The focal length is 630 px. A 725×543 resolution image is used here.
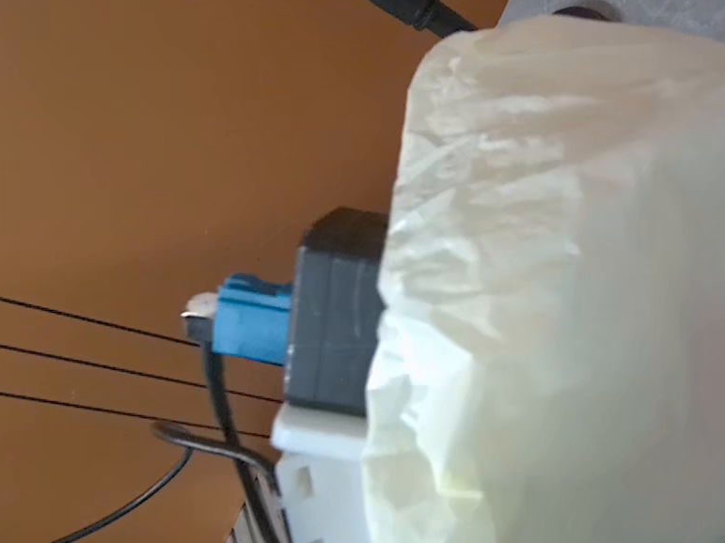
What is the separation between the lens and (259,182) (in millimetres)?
558

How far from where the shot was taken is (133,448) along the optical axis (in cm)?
61.9

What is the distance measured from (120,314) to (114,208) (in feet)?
0.28

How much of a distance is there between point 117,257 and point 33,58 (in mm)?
144

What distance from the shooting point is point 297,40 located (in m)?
0.53

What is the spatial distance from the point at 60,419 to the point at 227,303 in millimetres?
524

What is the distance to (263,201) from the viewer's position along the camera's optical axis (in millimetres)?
566

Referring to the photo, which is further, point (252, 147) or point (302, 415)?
point (252, 147)

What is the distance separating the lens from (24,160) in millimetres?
508

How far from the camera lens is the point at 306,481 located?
0.414 ft

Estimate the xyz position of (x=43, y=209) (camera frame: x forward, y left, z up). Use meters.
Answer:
(0.524, 0.227, 0.041)

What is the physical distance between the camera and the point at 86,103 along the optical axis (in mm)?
504

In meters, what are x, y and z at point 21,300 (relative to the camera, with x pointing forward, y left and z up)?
(0.544, 0.252, -0.022)

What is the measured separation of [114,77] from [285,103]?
12.0cm

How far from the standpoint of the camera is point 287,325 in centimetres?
11.6

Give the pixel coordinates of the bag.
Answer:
[723,325]
